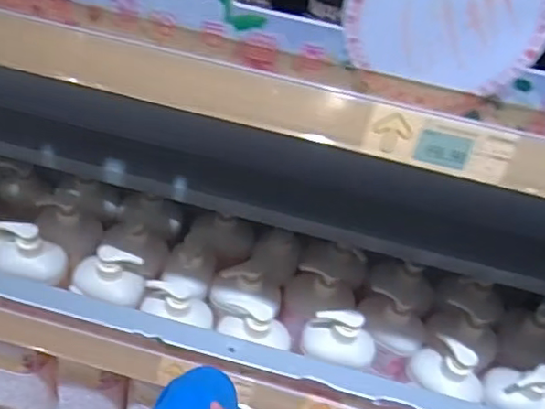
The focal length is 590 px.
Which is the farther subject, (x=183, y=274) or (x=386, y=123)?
(x=183, y=274)

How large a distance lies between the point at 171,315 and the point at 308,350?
20.1 centimetres

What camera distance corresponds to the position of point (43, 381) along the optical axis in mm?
803

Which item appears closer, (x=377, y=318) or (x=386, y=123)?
(x=386, y=123)

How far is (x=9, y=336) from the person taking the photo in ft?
2.307

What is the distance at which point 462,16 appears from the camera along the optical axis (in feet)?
1.469

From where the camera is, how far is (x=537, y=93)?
1.559 feet

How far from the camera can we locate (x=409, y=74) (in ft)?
1.562

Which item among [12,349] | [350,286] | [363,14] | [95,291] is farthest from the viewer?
[350,286]

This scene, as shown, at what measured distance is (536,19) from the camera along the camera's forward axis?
44.3cm

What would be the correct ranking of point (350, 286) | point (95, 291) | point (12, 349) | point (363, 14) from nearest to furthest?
point (363, 14) < point (12, 349) < point (95, 291) < point (350, 286)

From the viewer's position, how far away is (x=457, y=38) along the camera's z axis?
457 mm

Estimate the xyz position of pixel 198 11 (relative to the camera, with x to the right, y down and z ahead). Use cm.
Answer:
(-5.8, -14.2, 47.1)

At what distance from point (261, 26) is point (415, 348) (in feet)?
1.775

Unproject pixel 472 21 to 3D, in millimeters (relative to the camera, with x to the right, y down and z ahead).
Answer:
(132, -119, 449)

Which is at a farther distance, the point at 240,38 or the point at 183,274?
the point at 183,274

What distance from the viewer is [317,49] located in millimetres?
478

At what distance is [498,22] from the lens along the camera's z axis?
44.4cm

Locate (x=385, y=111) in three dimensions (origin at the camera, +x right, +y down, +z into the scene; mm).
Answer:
(84, -68, 491)

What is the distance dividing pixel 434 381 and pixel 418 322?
9.8 centimetres

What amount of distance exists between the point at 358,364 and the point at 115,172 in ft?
1.449

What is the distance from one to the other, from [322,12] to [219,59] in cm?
8.5

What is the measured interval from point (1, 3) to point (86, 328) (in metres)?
0.345
